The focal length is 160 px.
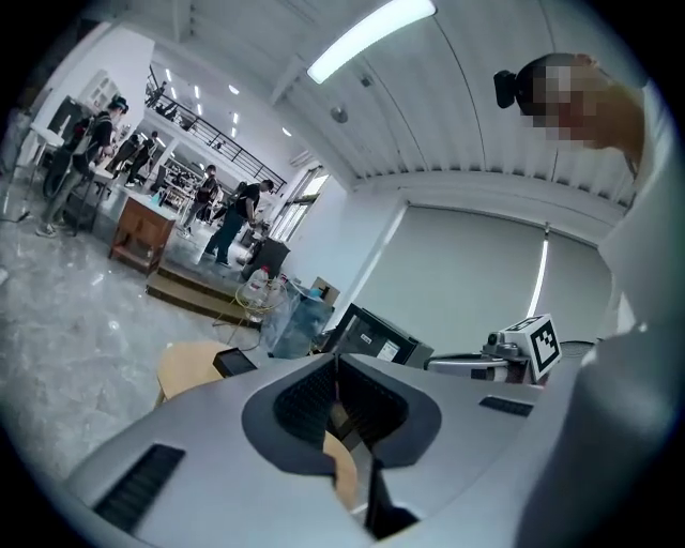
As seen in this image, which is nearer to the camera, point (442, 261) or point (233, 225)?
point (442, 261)

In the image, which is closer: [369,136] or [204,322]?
[204,322]

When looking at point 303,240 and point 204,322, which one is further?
point 303,240

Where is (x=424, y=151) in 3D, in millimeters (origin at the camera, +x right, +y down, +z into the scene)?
(968, -1382, 1467)

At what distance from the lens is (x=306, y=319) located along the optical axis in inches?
66.48

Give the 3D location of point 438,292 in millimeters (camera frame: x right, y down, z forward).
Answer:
(969, 212, 1435)

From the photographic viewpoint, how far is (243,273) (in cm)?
271.4

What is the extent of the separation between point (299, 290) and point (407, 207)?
1826 mm

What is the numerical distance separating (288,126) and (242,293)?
2.48 metres

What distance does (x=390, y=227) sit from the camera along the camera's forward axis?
2021mm

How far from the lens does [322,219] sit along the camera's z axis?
3049 millimetres

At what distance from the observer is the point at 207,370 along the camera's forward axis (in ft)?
1.77

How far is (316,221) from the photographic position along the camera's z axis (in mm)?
3214

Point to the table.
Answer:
[187, 369]

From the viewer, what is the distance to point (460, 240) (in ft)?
4.79

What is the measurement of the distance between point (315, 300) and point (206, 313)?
49.38 inches

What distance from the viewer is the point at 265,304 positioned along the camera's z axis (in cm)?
190.1

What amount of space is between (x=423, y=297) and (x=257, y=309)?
6.269 ft
